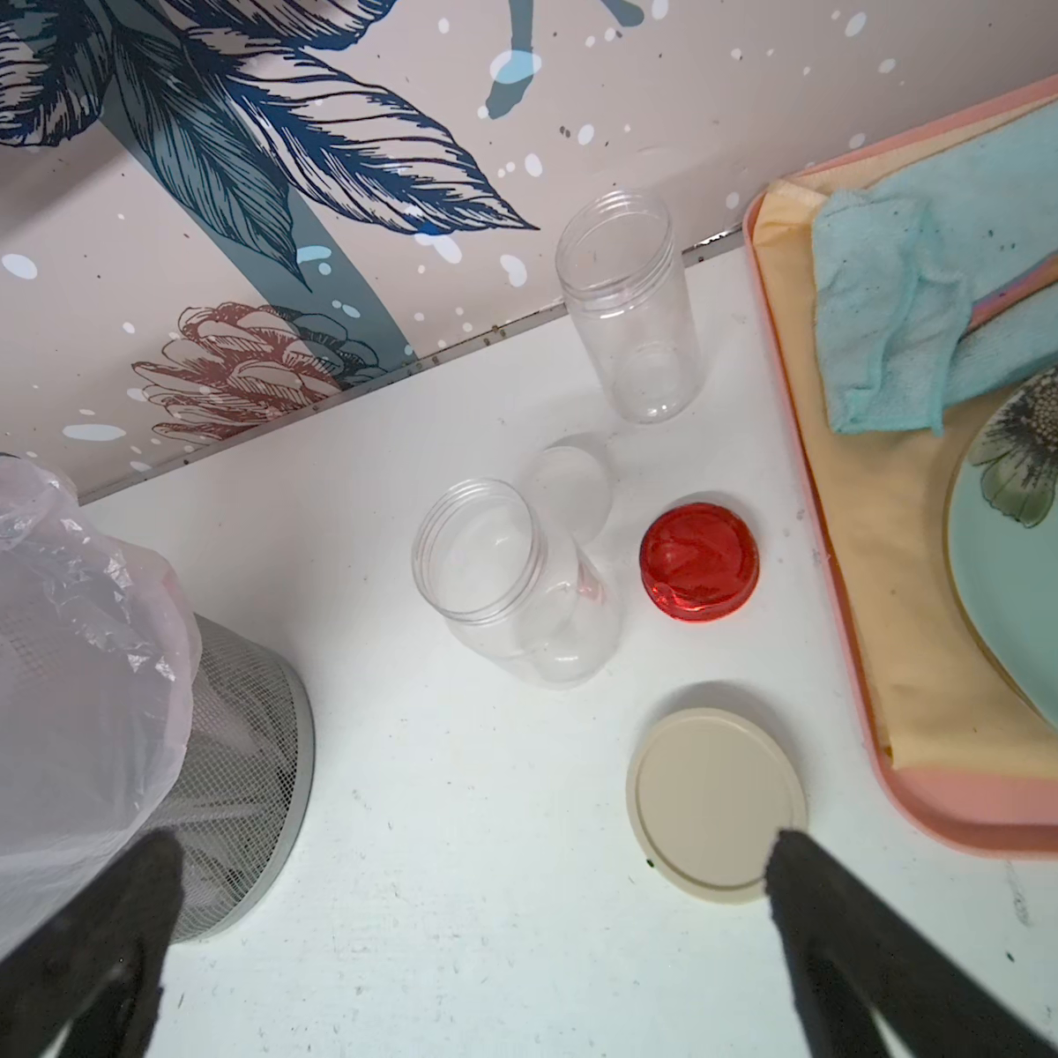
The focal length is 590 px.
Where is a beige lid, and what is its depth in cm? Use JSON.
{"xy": [715, 787], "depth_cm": 28.5}
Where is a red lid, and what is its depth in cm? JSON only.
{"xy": [697, 545], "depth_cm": 33.5}
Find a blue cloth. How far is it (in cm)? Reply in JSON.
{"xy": [950, 226], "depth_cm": 32.9}
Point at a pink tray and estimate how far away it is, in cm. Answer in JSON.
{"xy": [986, 813], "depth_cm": 24.6}
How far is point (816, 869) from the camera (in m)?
0.08
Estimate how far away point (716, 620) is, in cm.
32.6
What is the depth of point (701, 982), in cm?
27.0
